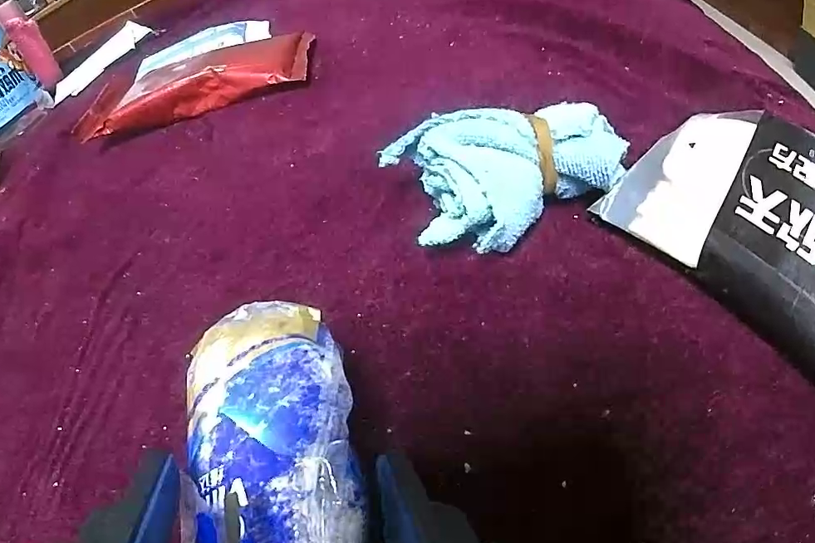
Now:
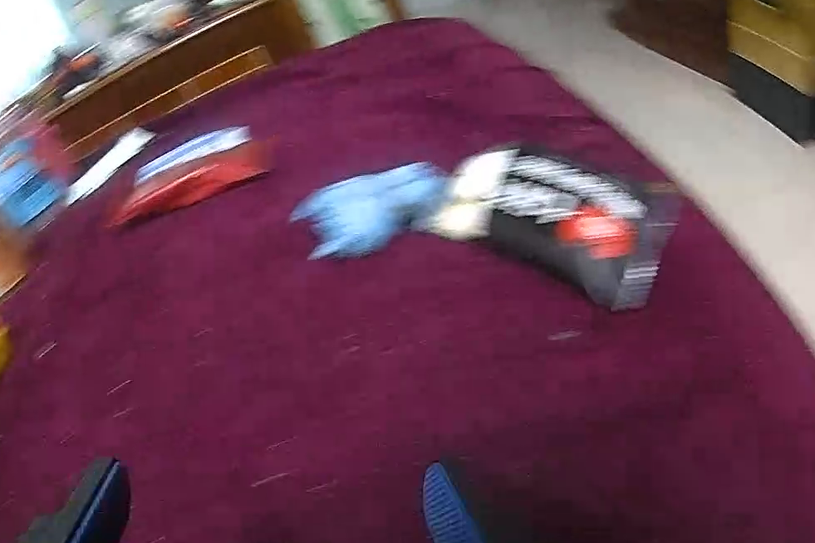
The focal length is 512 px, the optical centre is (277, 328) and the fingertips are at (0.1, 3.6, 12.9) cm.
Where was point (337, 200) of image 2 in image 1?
[454, 149]
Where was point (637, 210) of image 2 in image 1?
out of view
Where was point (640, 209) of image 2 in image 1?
out of view
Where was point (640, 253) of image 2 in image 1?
out of view
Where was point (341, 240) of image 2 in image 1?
[470, 220]
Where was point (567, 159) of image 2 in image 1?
out of view
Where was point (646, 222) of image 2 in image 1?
out of view
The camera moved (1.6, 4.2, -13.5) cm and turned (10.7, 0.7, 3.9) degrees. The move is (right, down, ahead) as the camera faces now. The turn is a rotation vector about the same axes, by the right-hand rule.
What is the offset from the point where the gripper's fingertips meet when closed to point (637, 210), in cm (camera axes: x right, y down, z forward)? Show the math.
Match in image 1: out of view, so can't triangulate
Depth ≈ 18.8 cm
Right of the camera ≈ 16.6 cm
Down from the camera ≈ -5.4 cm
From the fingertips = (right, down, depth) - fingertips = (16.6, -5.4, 18.8) - (0.1, 3.6, 12.9) = (16.5, -9.0, 5.9) cm
Would closing now pinch that exact spot? no
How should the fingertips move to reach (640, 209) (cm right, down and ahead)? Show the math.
Match in image 1: out of view, so can't triangulate
Depth ≈ 18.7 cm
Right of the camera ≈ 16.7 cm
Down from the camera ≈ -5.5 cm
From the fingertips = (right, down, depth) - fingertips = (16.7, -5.5, 18.7) - (0.1, 3.6, 12.9) = (16.6, -9.1, 5.8) cm
Would closing now pinch that exact spot? no
